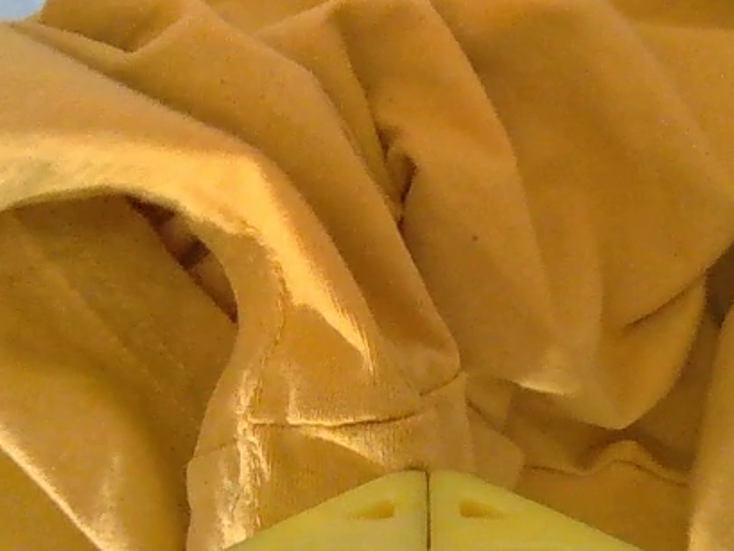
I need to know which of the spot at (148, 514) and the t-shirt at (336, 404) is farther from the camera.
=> The spot at (148, 514)
